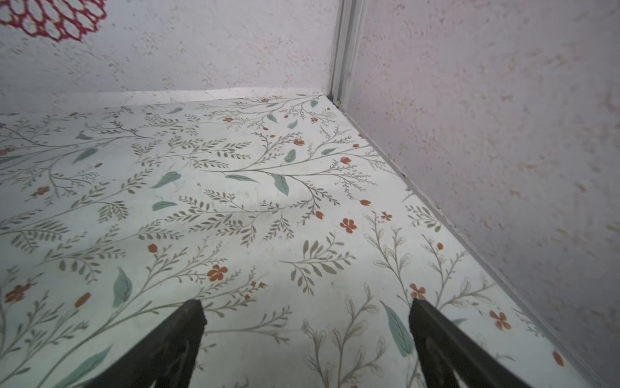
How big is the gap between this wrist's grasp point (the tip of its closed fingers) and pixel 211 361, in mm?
93

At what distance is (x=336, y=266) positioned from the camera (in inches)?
7.57

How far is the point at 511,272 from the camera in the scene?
0.243m

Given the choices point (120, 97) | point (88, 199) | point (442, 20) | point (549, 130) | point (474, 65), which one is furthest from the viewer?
point (120, 97)

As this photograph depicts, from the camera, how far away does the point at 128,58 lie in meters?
0.365

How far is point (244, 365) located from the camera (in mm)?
140

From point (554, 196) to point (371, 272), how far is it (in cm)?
18.3

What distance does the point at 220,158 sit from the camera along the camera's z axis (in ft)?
0.931

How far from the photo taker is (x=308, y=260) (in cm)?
19.4

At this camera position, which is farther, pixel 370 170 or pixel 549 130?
pixel 370 170

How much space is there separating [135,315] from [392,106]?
0.407 meters

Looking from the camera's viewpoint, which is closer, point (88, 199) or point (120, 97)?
point (88, 199)

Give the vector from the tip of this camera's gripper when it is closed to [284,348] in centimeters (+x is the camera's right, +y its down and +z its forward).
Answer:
(-1.7, 5.0, 5.2)

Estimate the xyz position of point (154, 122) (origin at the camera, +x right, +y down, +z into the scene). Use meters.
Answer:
(-0.237, -0.098, 0.334)

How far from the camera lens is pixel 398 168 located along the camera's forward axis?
37.8 cm

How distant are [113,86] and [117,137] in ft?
0.498

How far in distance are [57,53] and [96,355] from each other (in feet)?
1.429

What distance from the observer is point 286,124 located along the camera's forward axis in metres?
0.357

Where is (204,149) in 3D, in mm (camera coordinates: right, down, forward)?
(-141, -52, 296)

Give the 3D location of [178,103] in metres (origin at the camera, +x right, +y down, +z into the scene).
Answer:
(-0.229, -0.142, 0.383)

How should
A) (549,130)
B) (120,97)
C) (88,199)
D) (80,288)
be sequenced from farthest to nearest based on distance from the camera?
(120,97), (88,199), (549,130), (80,288)

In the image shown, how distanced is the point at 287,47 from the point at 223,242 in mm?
390

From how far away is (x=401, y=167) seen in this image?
0.374 metres

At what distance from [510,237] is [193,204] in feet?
1.135

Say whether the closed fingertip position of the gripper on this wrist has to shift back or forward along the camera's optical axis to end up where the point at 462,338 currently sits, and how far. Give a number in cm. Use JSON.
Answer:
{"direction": "back", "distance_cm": 2.4}

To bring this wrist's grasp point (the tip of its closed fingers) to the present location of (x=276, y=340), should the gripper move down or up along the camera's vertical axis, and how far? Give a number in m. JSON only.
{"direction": "down", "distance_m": 0.047}

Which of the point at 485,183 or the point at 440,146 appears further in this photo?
the point at 440,146
